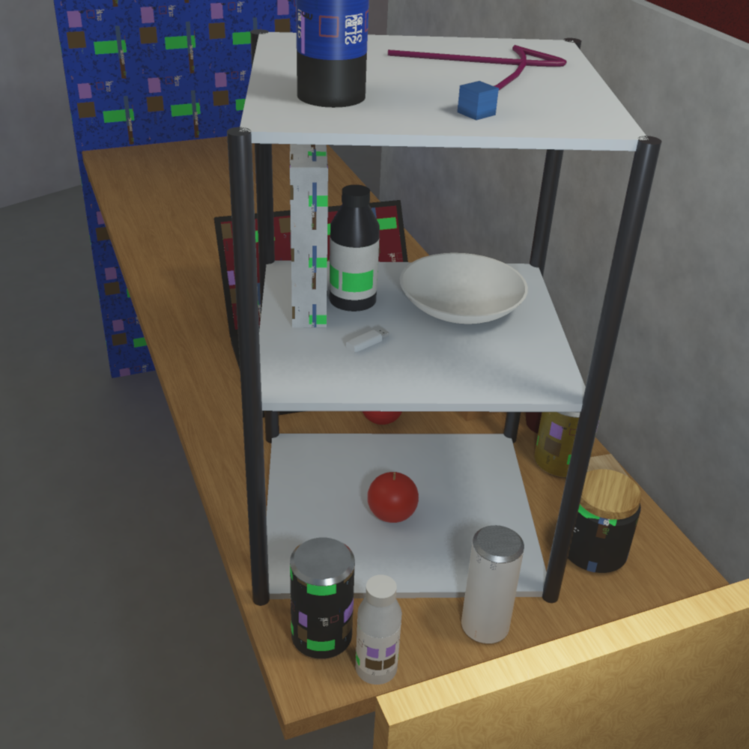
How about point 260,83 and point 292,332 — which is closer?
point 260,83

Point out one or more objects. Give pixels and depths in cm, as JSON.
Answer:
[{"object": "can", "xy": [321, 597], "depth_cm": 92.3}, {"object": "cube", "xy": [477, 99], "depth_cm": 76.4}]

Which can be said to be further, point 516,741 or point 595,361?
point 595,361

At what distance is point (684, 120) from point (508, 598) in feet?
2.431

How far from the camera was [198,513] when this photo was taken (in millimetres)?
2042

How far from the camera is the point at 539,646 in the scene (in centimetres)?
56.9

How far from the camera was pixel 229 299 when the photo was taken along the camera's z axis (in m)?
1.464

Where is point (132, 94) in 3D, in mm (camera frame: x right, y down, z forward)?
(-538, -622, 2058)

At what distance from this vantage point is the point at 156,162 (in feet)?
6.717

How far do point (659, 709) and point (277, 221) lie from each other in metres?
1.030

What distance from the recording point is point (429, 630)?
102.1cm

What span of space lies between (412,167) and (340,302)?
50.06 inches

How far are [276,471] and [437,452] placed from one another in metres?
0.218

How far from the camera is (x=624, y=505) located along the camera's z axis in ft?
3.436

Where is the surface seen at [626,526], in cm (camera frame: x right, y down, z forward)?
(28.7, 17.2, 105.3)

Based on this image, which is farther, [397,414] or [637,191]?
[397,414]

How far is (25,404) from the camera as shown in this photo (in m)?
2.335

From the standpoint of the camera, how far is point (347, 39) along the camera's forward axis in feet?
2.480
